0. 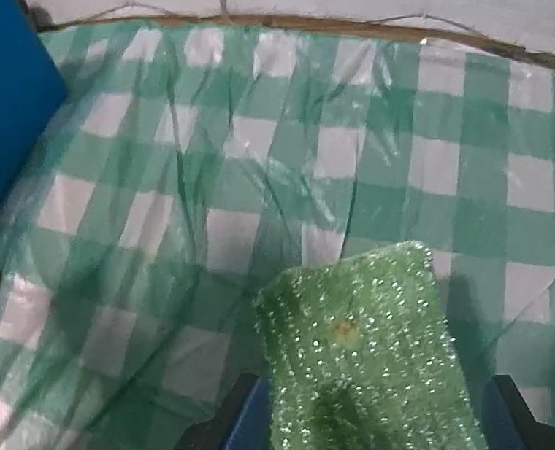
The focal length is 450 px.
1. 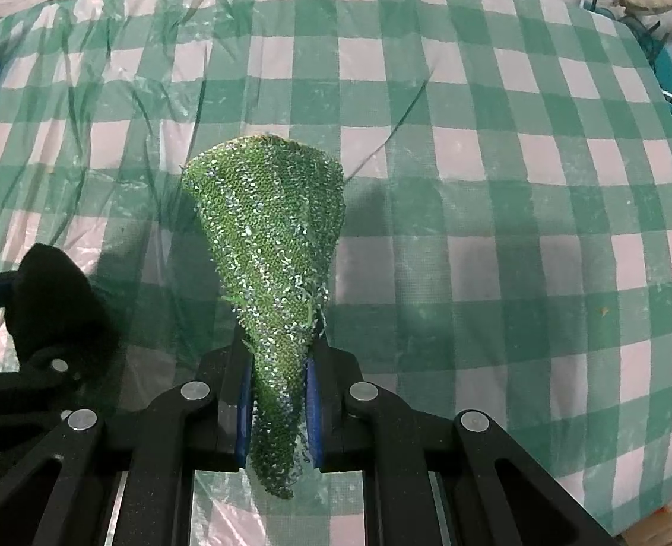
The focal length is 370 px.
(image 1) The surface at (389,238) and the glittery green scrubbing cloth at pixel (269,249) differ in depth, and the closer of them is the glittery green scrubbing cloth at pixel (269,249).
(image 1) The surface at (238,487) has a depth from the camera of 14.3 centimetres.
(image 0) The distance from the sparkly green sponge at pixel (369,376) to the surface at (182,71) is 24.1 centimetres.
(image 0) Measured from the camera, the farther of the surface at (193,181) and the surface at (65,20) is the surface at (65,20).
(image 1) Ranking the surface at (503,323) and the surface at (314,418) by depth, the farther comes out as the surface at (503,323).
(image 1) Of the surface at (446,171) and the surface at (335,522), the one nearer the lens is the surface at (335,522).
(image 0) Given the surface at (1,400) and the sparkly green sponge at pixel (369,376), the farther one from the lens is the surface at (1,400).
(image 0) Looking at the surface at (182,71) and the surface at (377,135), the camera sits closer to the surface at (377,135).
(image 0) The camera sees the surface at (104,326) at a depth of 22.5 centimetres.
